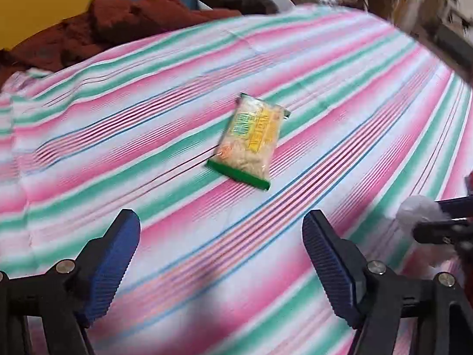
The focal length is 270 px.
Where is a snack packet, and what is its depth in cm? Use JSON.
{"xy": [249, 142], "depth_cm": 25.2}
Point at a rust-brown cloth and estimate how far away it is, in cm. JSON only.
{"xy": [96, 27], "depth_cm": 54.9}
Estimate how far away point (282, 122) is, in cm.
29.7
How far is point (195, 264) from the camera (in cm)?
19.1
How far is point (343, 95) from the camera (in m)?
0.34
